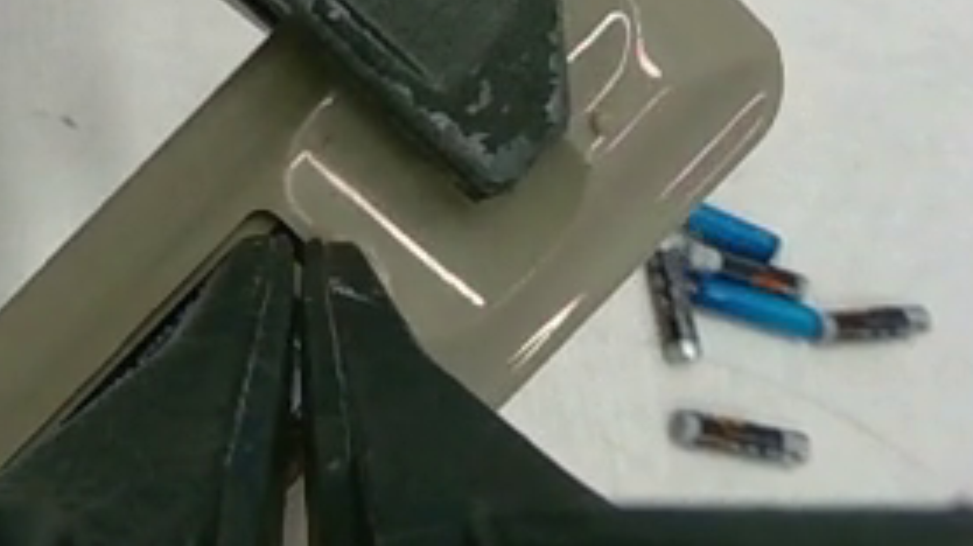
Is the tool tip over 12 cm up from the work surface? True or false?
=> true
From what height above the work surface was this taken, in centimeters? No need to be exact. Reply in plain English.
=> It's 35 cm up.
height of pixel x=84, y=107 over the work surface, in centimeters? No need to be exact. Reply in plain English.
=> It's 0 cm up.
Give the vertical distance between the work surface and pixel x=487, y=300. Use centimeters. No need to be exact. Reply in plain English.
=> Its height is 22 cm.
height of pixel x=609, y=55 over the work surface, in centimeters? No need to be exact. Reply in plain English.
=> Its height is 23 cm.
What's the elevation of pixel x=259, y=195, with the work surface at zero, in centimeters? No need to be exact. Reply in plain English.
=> Its height is 21 cm.
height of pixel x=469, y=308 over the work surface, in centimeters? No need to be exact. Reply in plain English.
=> Its height is 22 cm.
